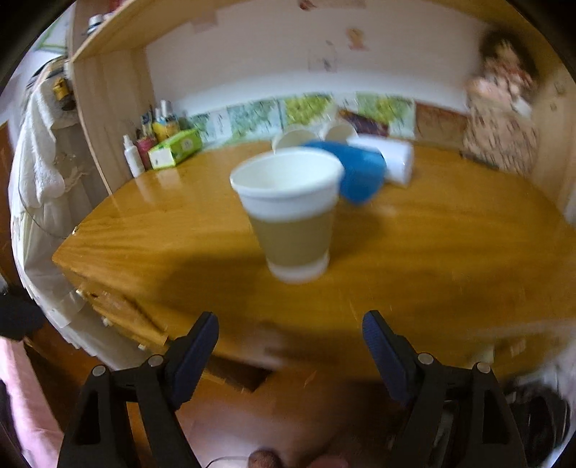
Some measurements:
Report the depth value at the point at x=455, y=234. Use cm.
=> The point at x=455, y=234 sits about 18.7 cm away.
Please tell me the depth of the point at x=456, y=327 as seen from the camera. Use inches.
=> About 4.8 in.
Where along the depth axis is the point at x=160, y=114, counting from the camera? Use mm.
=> 486 mm or so.
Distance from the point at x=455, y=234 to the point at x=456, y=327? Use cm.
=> About 11.3 cm apart.
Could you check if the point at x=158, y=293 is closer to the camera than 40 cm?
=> Yes.
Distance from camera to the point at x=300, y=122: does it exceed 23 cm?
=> Yes.
